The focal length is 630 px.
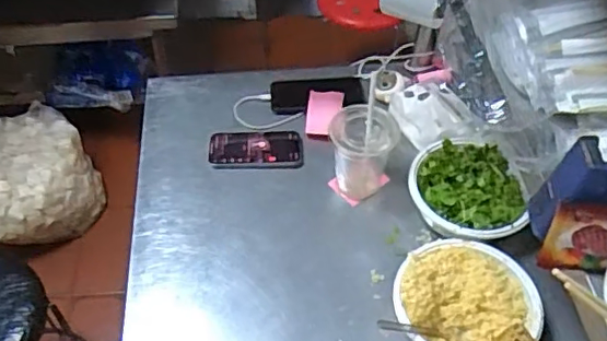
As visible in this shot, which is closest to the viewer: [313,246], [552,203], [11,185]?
[552,203]

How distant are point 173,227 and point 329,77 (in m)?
0.41

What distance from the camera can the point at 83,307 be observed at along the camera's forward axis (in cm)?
167.1

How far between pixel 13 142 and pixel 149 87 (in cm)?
75.6

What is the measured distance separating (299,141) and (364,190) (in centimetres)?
13.8

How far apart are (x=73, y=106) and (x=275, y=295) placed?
1225 mm

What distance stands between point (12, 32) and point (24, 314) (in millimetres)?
715

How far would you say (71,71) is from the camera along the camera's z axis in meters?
1.74

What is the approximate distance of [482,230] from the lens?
86.0 cm

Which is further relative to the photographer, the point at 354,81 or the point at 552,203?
the point at 354,81

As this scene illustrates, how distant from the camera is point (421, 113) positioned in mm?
1012

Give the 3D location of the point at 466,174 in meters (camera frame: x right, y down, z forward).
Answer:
(0.232, 0.005, 0.917)

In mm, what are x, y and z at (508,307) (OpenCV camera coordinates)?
(251, 169, 797)

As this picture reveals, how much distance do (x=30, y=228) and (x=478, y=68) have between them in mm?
1282

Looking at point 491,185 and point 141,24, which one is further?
point 141,24

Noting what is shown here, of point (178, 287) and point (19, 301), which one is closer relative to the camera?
point (178, 287)

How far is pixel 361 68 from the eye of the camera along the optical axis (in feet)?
3.69

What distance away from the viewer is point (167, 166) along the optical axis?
3.172 ft

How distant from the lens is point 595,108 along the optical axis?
72.7cm

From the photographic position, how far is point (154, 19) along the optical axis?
5.264 ft

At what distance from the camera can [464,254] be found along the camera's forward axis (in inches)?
32.80

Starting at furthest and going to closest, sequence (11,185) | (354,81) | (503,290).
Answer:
(11,185)
(354,81)
(503,290)

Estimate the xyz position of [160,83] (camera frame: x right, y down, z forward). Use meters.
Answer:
(-0.254, -0.154, 1.092)
